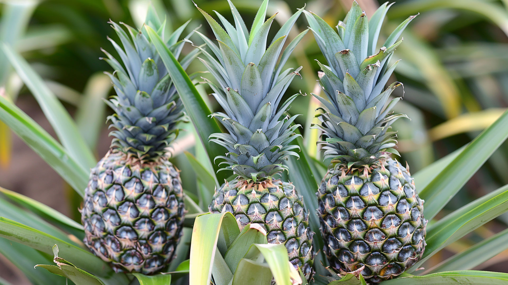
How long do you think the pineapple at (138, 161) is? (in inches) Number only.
11.8
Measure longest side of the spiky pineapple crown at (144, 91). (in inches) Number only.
7.0
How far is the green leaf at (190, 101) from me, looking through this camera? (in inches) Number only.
19.6
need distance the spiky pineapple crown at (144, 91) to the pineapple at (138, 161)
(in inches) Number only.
3.4
